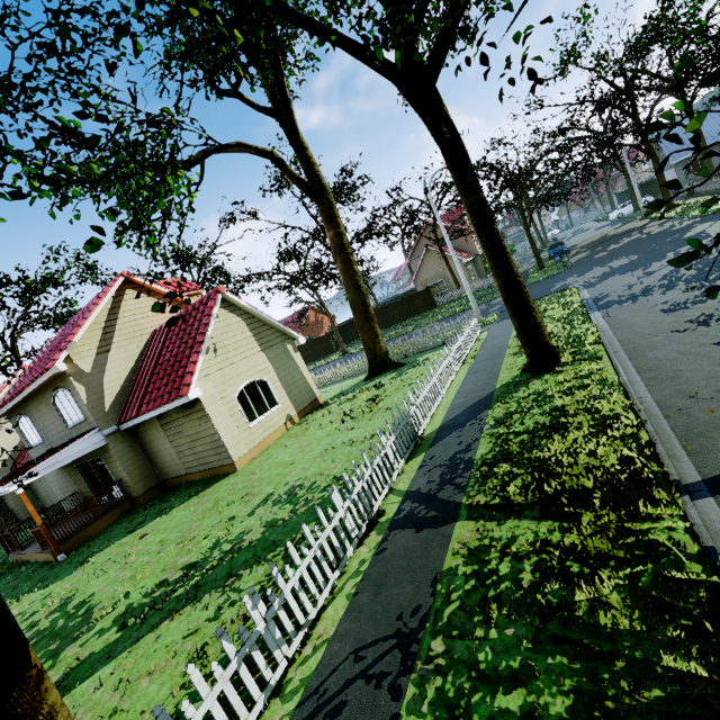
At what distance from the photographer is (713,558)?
140 inches

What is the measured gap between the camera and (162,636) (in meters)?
5.92

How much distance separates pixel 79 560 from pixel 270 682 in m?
11.2

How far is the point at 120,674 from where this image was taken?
5484 mm

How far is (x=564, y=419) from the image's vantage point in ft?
22.7

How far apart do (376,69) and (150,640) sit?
12240 millimetres

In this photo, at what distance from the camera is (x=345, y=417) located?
43.9ft

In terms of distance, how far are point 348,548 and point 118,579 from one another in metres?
6.85

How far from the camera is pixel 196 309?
14.9m

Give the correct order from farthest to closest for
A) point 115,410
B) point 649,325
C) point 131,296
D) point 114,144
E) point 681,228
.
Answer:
point 681,228 > point 131,296 > point 115,410 > point 114,144 > point 649,325

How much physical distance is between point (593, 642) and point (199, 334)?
1349 cm

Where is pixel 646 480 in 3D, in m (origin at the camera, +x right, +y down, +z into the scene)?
(3.82, 1.61, 4.80)

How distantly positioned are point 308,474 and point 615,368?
7.95 m

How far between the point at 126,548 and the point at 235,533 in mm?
4464

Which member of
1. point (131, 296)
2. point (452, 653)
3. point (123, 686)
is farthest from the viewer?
point (131, 296)

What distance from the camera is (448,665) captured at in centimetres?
361

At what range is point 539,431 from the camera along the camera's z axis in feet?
23.1

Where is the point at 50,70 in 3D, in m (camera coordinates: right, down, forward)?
(-5.67, -5.30, 6.59)

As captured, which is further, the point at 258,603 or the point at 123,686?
the point at 123,686

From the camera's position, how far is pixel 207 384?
13.2 meters

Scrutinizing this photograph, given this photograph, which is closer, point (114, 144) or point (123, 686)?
point (123, 686)

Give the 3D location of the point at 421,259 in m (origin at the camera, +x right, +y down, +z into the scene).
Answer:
(6.93, -11.39, 40.72)

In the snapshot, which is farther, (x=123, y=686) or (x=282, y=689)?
(x=123, y=686)
